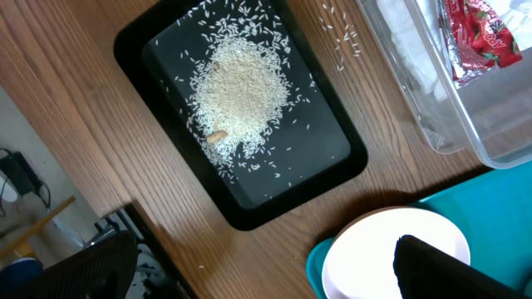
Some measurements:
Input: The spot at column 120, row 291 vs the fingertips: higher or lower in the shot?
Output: In the shot, the spot at column 120, row 291 appears lower than the fingertips.
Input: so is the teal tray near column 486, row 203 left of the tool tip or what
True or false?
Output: False.
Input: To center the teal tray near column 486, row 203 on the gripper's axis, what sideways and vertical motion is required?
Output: It's 284 mm to the right and 141 mm down.
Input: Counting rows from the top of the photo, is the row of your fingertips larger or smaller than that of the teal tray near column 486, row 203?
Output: The row number is larger for the fingertips.
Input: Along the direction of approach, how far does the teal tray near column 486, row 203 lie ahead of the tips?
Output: The teal tray near column 486, row 203: 209 mm.
